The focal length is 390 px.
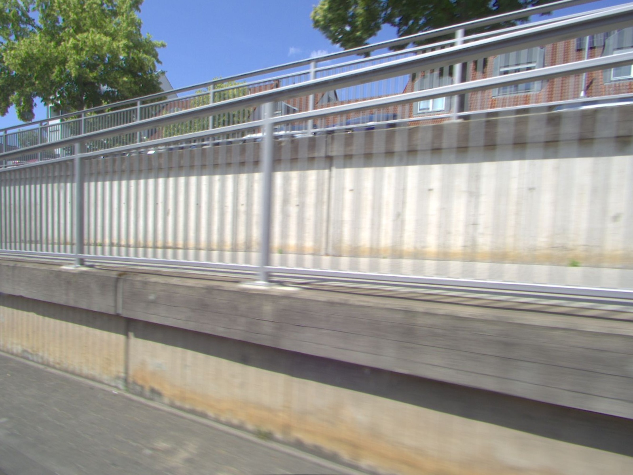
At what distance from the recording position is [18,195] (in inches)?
181

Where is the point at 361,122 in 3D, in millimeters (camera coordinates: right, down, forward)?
(262, -642, 2293)

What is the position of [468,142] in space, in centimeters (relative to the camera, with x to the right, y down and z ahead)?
(203, -121, 531)

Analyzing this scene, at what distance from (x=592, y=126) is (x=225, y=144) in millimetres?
4276

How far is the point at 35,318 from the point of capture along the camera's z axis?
13.9 feet

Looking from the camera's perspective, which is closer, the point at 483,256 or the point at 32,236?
the point at 32,236

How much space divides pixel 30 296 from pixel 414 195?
4.98 m

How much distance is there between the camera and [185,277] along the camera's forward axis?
10.7 ft

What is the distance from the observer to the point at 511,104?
1.96 metres

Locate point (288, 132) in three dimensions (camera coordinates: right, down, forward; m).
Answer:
(-0.19, -0.67, 2.57)

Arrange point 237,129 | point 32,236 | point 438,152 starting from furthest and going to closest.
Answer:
point 438,152 → point 32,236 → point 237,129

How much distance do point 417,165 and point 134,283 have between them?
13.7 ft

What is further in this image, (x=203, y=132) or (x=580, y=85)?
(x=203, y=132)

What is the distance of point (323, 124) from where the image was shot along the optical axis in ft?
8.18

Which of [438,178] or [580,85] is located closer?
[580,85]

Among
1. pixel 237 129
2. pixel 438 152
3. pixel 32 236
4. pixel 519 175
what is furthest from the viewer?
pixel 438 152

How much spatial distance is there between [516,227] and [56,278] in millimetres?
5392

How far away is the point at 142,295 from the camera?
10.3 ft

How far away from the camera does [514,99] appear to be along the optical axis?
1932 mm

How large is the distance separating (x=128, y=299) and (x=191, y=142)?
138cm

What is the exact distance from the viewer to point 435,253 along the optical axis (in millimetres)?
5642

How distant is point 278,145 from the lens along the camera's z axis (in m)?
2.80

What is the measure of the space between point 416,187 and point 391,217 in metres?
0.56
